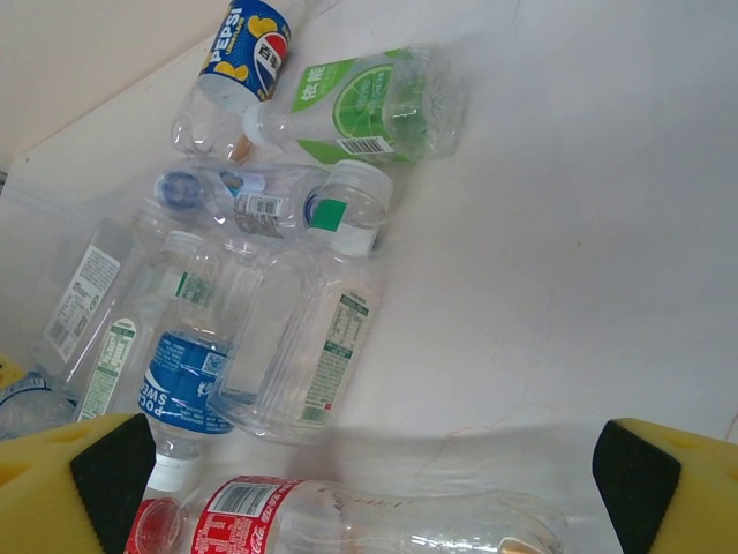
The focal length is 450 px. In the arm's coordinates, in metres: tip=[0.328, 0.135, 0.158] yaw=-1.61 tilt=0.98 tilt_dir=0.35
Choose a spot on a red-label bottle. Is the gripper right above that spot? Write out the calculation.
Red-label bottle: pixel (346, 519)
Going straight down, the gripper lands at: (524, 458)
Gap right in the image ≈ -0.081 m
Gap up in the image ≈ -0.028 m
Image right, in the arm's axes = (cos(yaw), sin(yaw)) = (cos(-1.61), sin(-1.61)) = (-0.039, -0.999)
Image up, in the arm's axes = (-sin(yaw), cos(yaw)) = (0.999, -0.039)
Move = gap right × image right + gap up × image up = -0.081 × (-0.039, -0.999) + (-0.028) × (0.999, -0.039) = (-0.025, 0.082) m
New position = tip + move = (0.328, 0.135) + (-0.025, 0.082) = (0.303, 0.217) m
Distance to move = √((-0.025)² + 0.082²) = 0.086 m
Lined up (within 0.02 m)? 0.086 ≥ 0.02, so no
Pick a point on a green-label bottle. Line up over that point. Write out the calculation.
Green-label bottle: pixel (362, 104)
Going straight down, the gripper lands at: (524, 458)
Gap right in the image ≈ -0.055 m
Gap up in the image ≈ 0.190 m
Image right, in the arm's axes = (cos(yaw), sin(yaw)) = (cos(-1.61), sin(-1.61)) = (-0.039, -0.999)
Image up, in the arm's axes = (-sin(yaw), cos(yaw)) = (0.999, -0.039)
Move = gap right × image right + gap up × image up = -0.055 × (-0.039, -0.999) + 0.190 × (0.999, -0.039) = (0.192, 0.048) m
New position = tip + move = (0.328, 0.135) + (0.192, 0.048) = (0.520, 0.183) m
Distance to move = √(0.192² + 0.048²) = 0.198 m
Lined up before the move (within 0.02 m)? 0.198 ≥ 0.02, so no
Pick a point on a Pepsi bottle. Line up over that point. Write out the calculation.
Pepsi bottle: pixel (247, 39)
Going straight down, the gripper lands at: (524, 458)
Gap right in the image ≈ -0.165 m
Gap up in the image ≈ 0.313 m
Image right, in the arm's axes = (cos(yaw), sin(yaw)) = (cos(-1.61), sin(-1.61)) = (-0.039, -0.999)
Image up, in the arm's axes = (-sin(yaw), cos(yaw)) = (0.999, -0.039)
Move = gap right × image right + gap up × image up = -0.165 × (-0.039, -0.999) + 0.313 × (0.999, -0.039) = (0.319, 0.153) m
New position = tip + move = (0.328, 0.135) + (0.319, 0.153) = (0.647, 0.288) m
Distance to move = √(0.319² + 0.153²) = 0.354 m
Lined up before the move (within 0.02 m)? 0.354 ≥ 0.02, so no
